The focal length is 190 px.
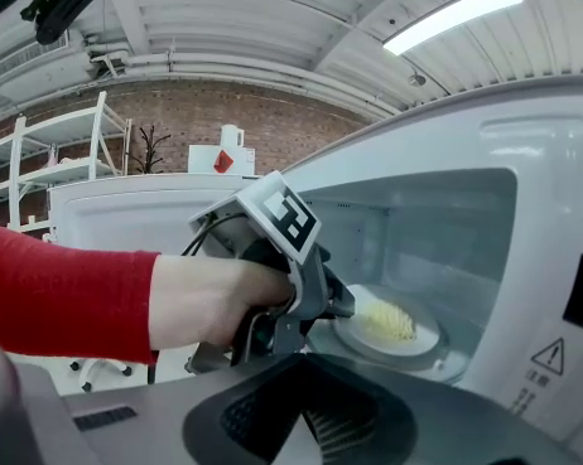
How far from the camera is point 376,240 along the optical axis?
379 millimetres

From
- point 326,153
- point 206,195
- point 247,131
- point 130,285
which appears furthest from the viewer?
point 247,131

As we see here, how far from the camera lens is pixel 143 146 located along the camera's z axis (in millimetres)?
1622

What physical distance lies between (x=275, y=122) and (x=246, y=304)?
2.352 meters

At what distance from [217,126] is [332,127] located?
54.52 inches

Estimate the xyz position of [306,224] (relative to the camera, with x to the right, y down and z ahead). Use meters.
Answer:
(0.011, -0.006, 0.149)

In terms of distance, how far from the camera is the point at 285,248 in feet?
0.398

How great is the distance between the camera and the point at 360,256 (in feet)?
1.232

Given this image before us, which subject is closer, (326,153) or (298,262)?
(298,262)

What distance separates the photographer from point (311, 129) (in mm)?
2219

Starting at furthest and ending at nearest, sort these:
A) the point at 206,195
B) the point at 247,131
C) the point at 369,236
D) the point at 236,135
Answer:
the point at 247,131
the point at 236,135
the point at 369,236
the point at 206,195

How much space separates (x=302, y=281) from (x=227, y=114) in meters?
2.306

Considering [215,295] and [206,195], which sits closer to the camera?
[215,295]

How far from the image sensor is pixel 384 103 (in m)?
2.049

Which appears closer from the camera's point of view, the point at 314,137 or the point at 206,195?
the point at 206,195

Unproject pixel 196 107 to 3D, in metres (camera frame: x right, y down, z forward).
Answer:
(-1.002, -1.339, 1.758)

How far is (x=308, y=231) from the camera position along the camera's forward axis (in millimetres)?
148

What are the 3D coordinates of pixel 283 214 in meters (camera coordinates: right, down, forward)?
(-0.006, -0.013, 0.136)

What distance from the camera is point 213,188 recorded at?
10.08 inches

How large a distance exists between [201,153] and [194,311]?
59.81 inches

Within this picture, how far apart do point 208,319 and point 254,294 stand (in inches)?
1.35

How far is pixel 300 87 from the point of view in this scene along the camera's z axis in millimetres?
1940

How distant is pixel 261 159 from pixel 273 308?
2143mm
